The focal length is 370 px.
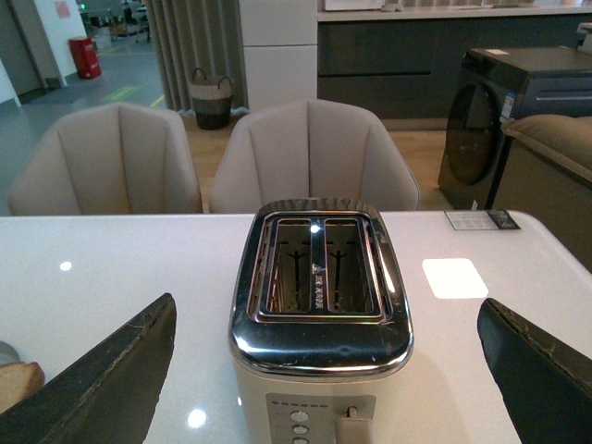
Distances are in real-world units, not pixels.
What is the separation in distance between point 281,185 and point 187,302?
42.8cm

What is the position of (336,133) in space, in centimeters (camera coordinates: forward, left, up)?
(90.3, -9.9, 22.6)

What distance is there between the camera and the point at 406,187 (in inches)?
33.48

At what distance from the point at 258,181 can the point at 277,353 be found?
26.45 inches

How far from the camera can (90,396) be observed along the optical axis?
0.064m

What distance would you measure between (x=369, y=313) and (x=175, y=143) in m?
0.751

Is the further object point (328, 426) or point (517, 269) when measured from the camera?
point (517, 269)

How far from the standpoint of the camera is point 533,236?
0.720 metres

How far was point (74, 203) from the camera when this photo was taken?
96.0 centimetres

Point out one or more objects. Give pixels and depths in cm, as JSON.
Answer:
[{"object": "toaster", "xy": [319, 318], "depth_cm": 29.2}, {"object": "bread", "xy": [16, 380], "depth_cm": 42.5}]

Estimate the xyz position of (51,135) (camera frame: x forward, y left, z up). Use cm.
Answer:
(90.9, 60.9, 22.5)

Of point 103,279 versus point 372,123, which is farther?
point 372,123

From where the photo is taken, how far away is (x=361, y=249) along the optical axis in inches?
14.97

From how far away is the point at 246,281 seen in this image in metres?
0.333

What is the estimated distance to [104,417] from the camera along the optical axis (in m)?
0.069

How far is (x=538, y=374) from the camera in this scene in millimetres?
78

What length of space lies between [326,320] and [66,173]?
2.999 feet

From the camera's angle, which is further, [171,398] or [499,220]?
[499,220]
